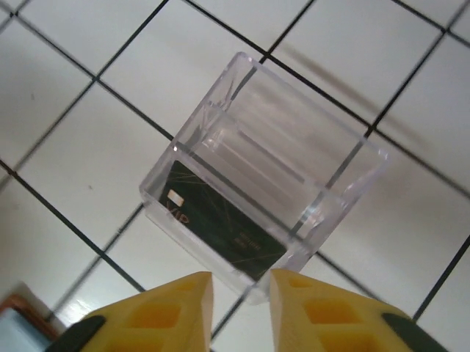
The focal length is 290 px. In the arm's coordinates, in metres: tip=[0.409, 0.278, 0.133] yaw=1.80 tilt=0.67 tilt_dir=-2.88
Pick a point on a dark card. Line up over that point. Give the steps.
Dark card: at (221, 235)
Going straight down, the gripper lands at: (244, 264)
Error right in the picture ≈ -0.014 m
Error up in the picture ≈ 0.019 m
Picture right, in the arm's axes = (cos(yaw), sin(yaw)) = (cos(1.80), sin(1.80)) = (-0.227, 0.974)
Picture up, in the arm's axes = (-sin(yaw), cos(yaw)) = (-0.974, -0.227)
Move = error right × picture right + error up × picture up = -0.014 × (-0.227, 0.974) + 0.019 × (-0.974, -0.227) = (-0.015, -0.018) m
New position = tip + move = (0.409, 0.278) + (-0.015, -0.018) = (0.394, 0.260) m
Length of the move = √((-0.015)² + (-0.018)²) = 0.023 m
Lined up already (within 0.02 m)? 0.023 ≥ 0.02, so no
